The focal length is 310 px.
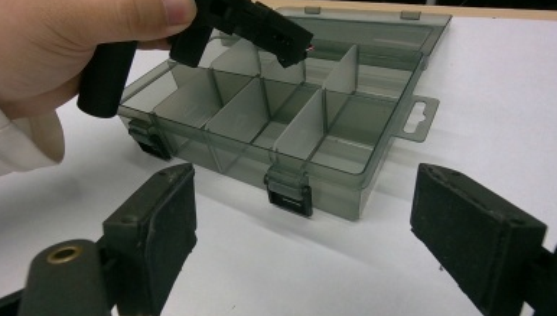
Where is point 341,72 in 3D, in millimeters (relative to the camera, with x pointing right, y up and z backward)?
(45, 61, -228)

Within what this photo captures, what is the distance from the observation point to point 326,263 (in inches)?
6.39

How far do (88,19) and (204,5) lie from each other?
49 mm

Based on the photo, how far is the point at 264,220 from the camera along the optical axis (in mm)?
187

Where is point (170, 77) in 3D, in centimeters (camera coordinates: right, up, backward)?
(-9.4, 7.0, -27.3)

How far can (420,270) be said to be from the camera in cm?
15.3

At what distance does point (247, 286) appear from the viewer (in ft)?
0.522

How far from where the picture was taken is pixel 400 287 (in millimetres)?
149

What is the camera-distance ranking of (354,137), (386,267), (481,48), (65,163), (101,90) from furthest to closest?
(481,48)
(65,163)
(354,137)
(101,90)
(386,267)

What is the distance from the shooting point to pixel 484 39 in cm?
29.8

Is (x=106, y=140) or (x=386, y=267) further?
(x=106, y=140)

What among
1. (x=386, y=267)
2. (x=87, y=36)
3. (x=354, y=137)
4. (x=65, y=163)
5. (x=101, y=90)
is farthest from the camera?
(x=65, y=163)

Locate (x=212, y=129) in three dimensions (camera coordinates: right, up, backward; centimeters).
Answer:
(-4.2, 1.8, -20.0)

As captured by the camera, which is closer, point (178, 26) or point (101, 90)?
point (178, 26)

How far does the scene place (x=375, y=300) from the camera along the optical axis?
146mm

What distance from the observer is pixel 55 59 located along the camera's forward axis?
14.5cm

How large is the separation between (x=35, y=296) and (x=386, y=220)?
16.2 cm

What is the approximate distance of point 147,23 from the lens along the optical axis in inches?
5.23

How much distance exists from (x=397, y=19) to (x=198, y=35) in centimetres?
26.5

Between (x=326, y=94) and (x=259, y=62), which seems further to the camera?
(x=259, y=62)

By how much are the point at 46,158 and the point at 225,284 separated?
131mm

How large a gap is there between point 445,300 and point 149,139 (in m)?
0.198
